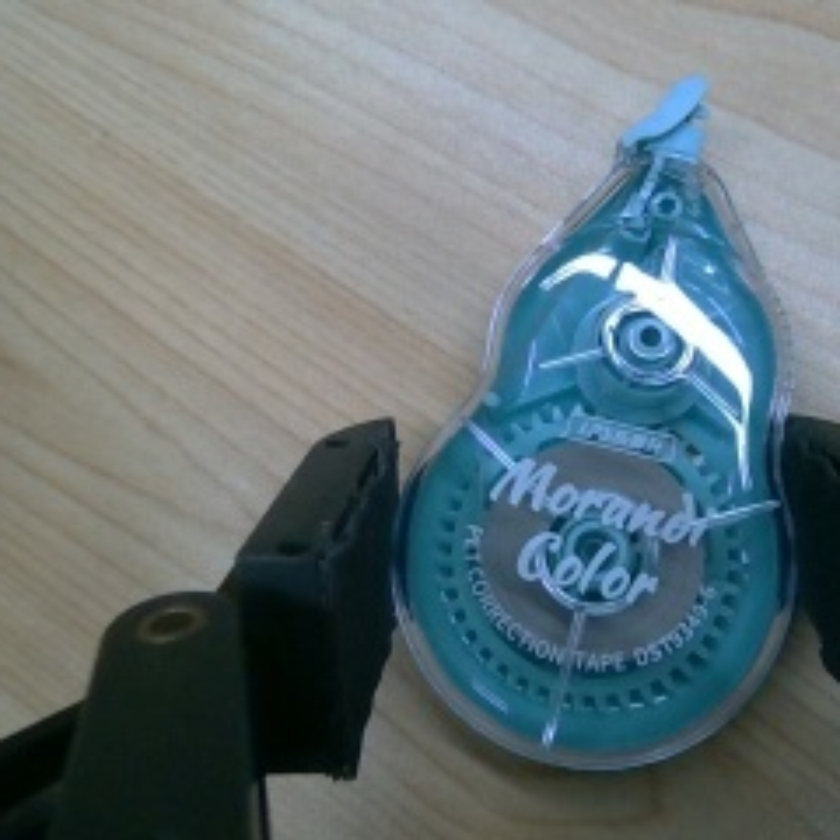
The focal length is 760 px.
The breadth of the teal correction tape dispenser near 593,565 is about 1.5 inches.
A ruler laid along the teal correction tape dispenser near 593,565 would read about 2.5 inches.
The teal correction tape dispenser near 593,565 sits 3.3 inches from the camera.
